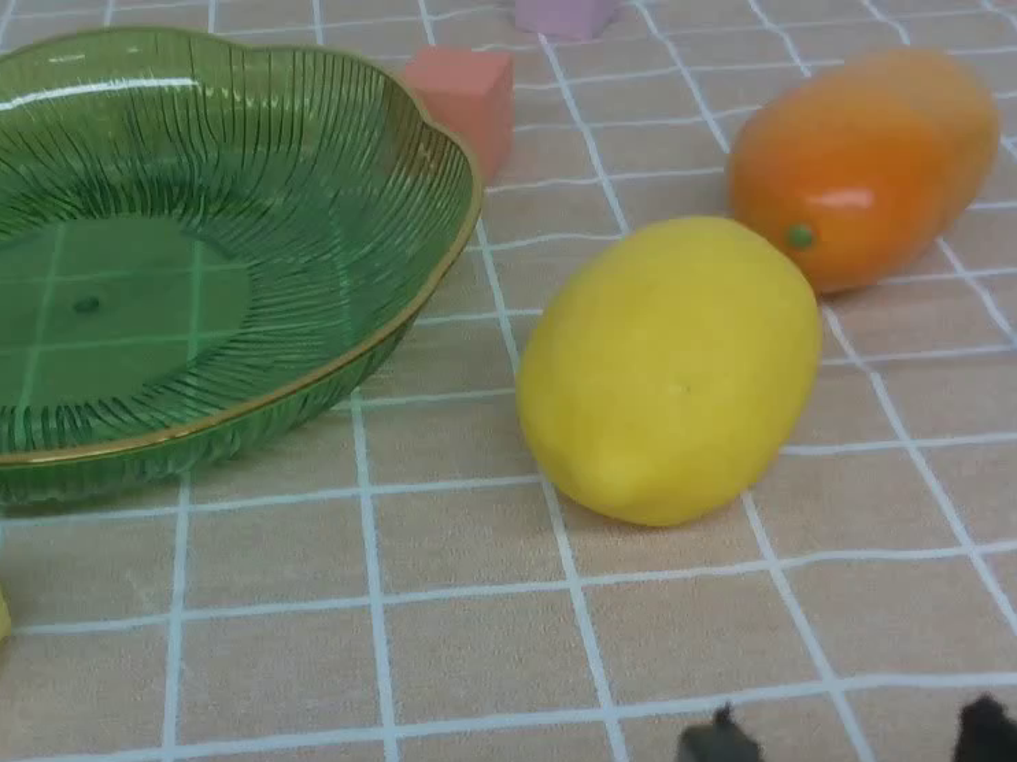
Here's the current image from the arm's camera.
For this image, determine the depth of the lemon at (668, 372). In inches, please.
That's 10.6 inches.
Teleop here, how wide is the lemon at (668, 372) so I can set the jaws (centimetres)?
Close to 6.1 centimetres.
